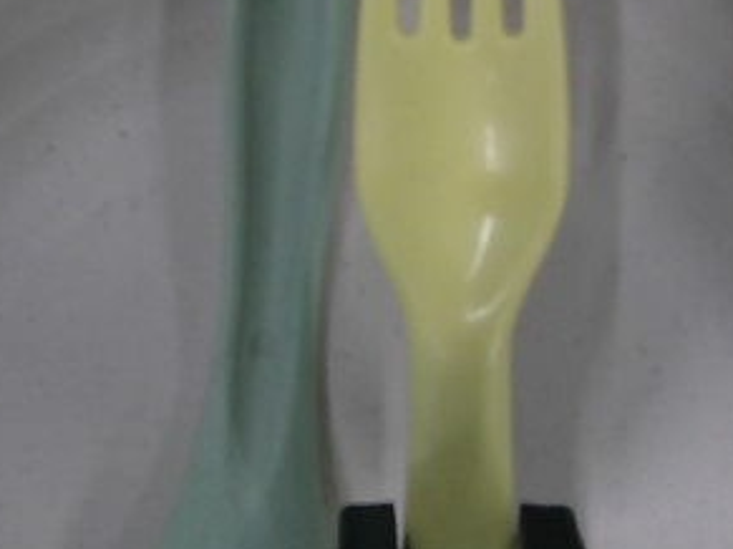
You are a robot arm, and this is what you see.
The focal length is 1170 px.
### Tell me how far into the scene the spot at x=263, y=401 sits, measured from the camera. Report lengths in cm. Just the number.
18.9

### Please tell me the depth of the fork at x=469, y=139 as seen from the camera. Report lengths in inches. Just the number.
6.3

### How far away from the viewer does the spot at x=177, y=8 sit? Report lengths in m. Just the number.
0.171

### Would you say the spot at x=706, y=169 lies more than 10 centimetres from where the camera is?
yes

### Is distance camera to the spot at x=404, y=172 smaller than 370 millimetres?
yes

